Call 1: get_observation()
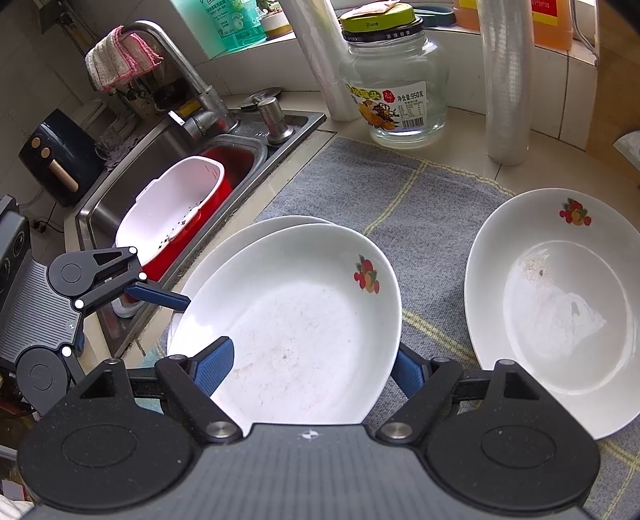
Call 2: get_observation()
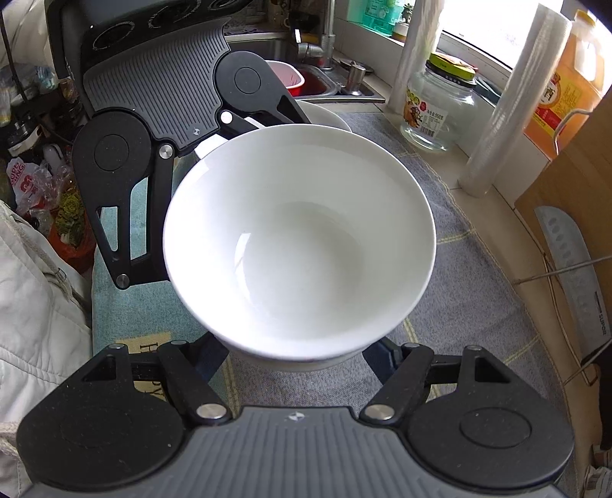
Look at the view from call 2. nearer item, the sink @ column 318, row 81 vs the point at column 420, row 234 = point at column 420, row 234
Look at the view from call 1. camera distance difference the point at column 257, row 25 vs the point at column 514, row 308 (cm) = 25
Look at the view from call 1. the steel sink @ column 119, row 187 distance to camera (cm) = 70
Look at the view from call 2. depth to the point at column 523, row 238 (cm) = 31
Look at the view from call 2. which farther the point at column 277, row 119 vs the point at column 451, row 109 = point at column 451, row 109
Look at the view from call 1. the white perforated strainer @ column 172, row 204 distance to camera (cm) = 50
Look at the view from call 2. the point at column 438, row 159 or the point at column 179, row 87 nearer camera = point at column 179, row 87
